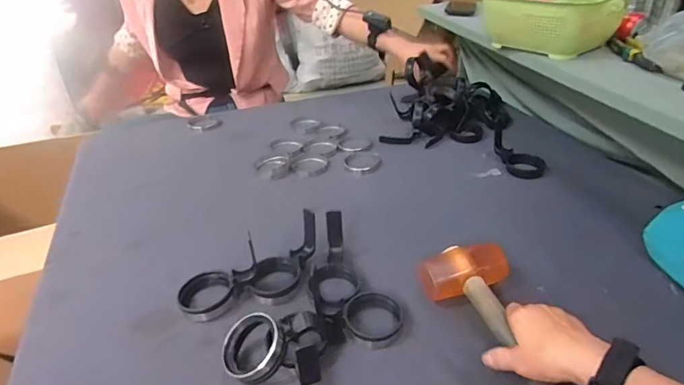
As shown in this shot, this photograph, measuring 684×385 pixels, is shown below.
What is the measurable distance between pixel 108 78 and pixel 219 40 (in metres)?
0.490

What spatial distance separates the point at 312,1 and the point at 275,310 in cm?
82.7

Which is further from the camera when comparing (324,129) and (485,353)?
(324,129)

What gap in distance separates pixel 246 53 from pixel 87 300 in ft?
2.449

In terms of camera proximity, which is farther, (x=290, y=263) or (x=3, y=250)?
(x=3, y=250)

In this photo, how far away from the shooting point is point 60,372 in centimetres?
52.6

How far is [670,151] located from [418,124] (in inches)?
17.45

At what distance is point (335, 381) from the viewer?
51.3cm

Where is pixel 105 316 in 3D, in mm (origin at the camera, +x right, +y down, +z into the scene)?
(-292, 153, 596)

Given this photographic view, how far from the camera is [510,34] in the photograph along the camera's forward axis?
2.856 ft

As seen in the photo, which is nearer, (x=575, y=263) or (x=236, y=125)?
(x=575, y=263)

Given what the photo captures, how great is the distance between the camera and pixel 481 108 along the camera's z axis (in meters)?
0.995

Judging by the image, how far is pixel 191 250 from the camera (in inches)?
28.49

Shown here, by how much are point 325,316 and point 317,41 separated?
6.692 feet

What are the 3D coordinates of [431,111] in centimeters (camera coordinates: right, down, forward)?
(18.7, -17.0, 95.3)

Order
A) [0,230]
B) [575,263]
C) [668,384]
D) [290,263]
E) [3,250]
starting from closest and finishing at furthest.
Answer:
[668,384], [290,263], [575,263], [3,250], [0,230]

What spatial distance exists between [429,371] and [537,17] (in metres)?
0.651

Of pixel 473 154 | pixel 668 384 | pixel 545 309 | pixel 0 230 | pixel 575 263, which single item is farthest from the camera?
pixel 0 230

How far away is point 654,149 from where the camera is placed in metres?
0.723

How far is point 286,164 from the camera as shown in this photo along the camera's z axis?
34.75 inches

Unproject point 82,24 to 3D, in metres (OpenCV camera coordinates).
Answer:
(-1.371, -0.894, 2.513)

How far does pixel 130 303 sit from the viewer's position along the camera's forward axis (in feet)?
2.026

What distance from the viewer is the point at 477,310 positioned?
0.542m
